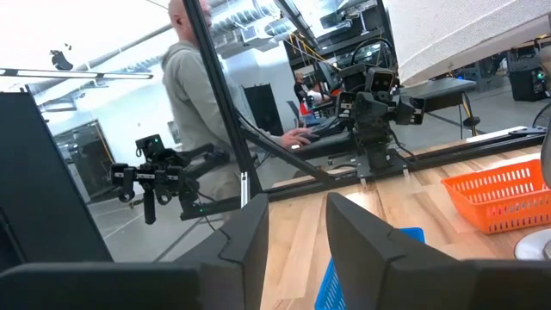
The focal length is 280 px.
**Going by depth from the camera, is the surface at [136, 118] the nearer one relative to the surface at [489, 161]?**
nope

**how far behind the surface at [351, 282], depth-wise, is the surface at [523, 255]? I need it in centimetres. Digits only.**
22.2

**camera to the surface at [467, 85] distance pls
I need it in centimetres. Digits only.**
91.4

**What's the 3D distance the surface at [136, 118] to the surface at [235, 35]? I need it in centimetres. Digits only.**
208.2

**How far off is the surface at [467, 85] from the surface at [351, 282]? I need it in centimetres. Digits only.**
107.5

**The surface at [516, 71] — depth? I need it in centimetres. Digits only.**
366.2

**The surface at [523, 255] and the surface at [516, 71]: distance? I need it in centimetres. Digits only.**
463.7

**Would the surface at [235, 35] be more than 240 centimetres from the camera in this shot?**
yep

